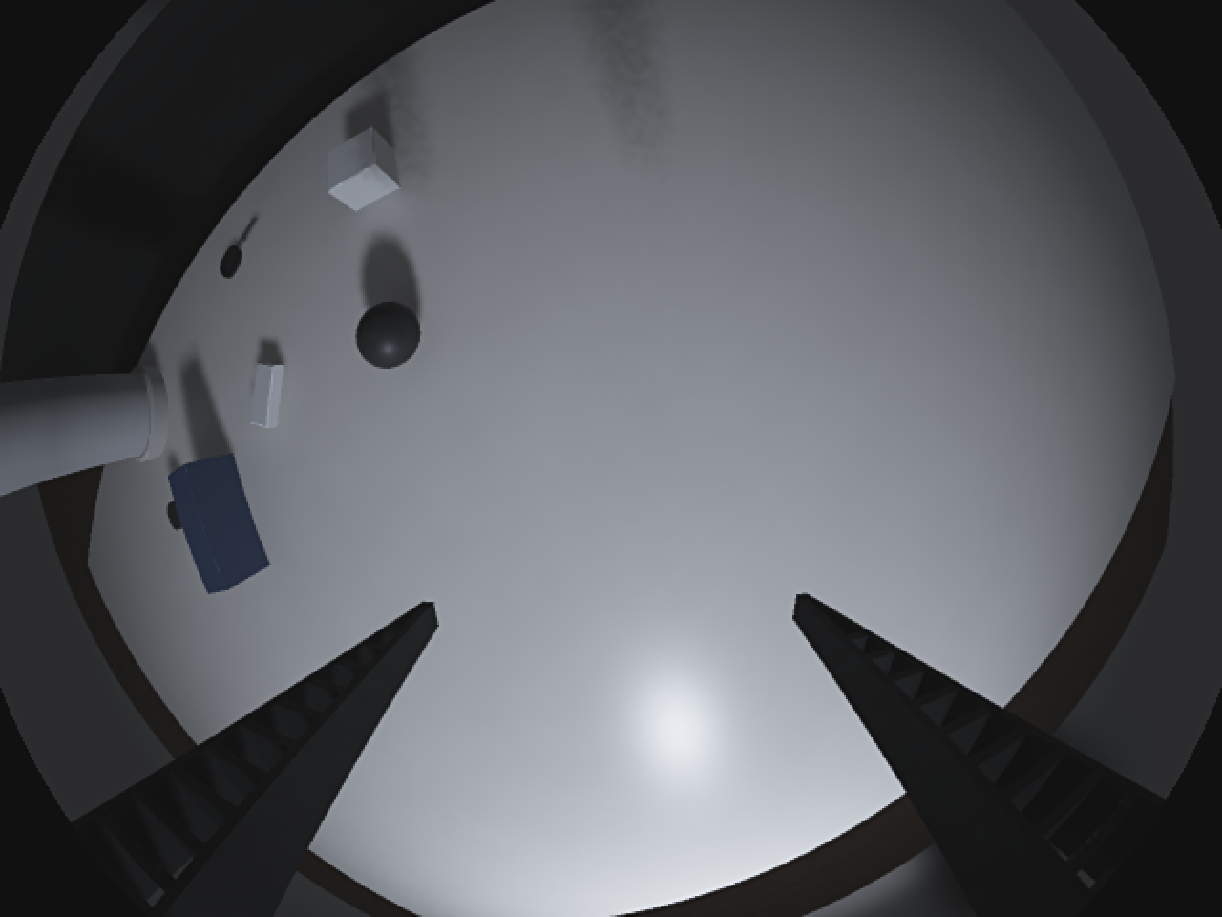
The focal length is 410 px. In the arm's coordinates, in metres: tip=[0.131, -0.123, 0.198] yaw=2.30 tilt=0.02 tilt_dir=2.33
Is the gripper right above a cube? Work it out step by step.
Cube: pixel (361, 169)
Spot straight below the gripper: (609, 508)
Gap right in the image ≈ -0.134 m
Gap up in the image ≈ 0.199 m
Image right, in the arm's axes = (cos(yaw), sin(yaw)) = (cos(2.30), sin(2.30)) = (-0.666, 0.746)
Image up, in the arm's axes = (-sin(yaw), cos(yaw)) = (-0.746, -0.666)
Move = gap right × image right + gap up × image up = -0.134 × (-0.666, 0.746) + 0.199 × (-0.746, -0.666) = (-0.059, -0.232) m
Target = tip + move = (0.131, -0.123) + (-0.059, -0.232) = (0.072, -0.355) m
Distance to move = √((-0.059)² + (-0.232)²) = 0.239 m
Lined up (within 0.02 m)? 0.239 ≥ 0.02, so no
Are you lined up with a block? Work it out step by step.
Block: pixel (266, 394)
Spot straight below the gripper: (609, 508)
Gap right in the image ≈ -0.221 m
Gap up in the image ≈ 0.077 m
Image right, in the arm's axes = (cos(yaw), sin(yaw)) = (cos(2.30), sin(2.30)) = (-0.666, 0.746)
Image up, in the arm's axes = (-sin(yaw), cos(yaw)) = (-0.746, -0.666)
Move = gap right × image right + gap up × image up = -0.221 × (-0.666, 0.746) + 0.077 × (-0.746, -0.666) = (0.090, -0.216) m
Target = tip + move = (0.131, -0.123) + (0.090, -0.216) = (0.221, -0.339) m
Distance to move = √(0.090² + (-0.216)²) = 0.234 m
Lined up (within 0.02 m)? 0.234 ≥ 0.02, so no
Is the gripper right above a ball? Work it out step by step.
Ball: pixel (388, 335)
Spot straight below the gripper: (609, 508)
Gap right in the image ≈ -0.107 m
Gap up in the image ≈ 0.097 m
Image right, in the arm's axes = (cos(yaw), sin(yaw)) = (cos(2.30), sin(2.30)) = (-0.666, 0.746)
Image up, in the arm's axes = (-sin(yaw), cos(yaw)) = (-0.746, -0.666)
Move = gap right × image right + gap up × image up = -0.107 × (-0.666, 0.746) + 0.097 × (-0.746, -0.666) = (-0.001, -0.144) m
Target = tip + move = (0.131, -0.123) + (-0.001, -0.144) = (0.130, -0.267) m
Distance to move = √((-0.001)² + (-0.144)²) = 0.144 m
Lined up (within 0.02 m)? 0.144 ≥ 0.02, so no
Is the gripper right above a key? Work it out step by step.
Key: pixel (235, 253)
Spot straight below the gripper: (609, 508)
Gap right in the image ≈ -0.280 m
Gap up in the image ≈ 0.192 m
Image right, in the arm's axes = (cos(yaw), sin(yaw)) = (cos(2.30), sin(2.30)) = (-0.666, 0.746)
Image up, in the arm's axes = (-sin(yaw), cos(yaw)) = (-0.746, -0.666)
Move = gap right × image right + gap up × image up = -0.280 × (-0.666, 0.746) + 0.192 × (-0.746, -0.666) = (0.043, -0.337) m
Target = tip + move = (0.131, -0.123) + (0.043, -0.337) = (0.174, -0.460) m
Distance to move = √(0.043² + (-0.337)²) = 0.340 m
Lined up (within 0.02 m)? 0.340 ≥ 0.02, so no
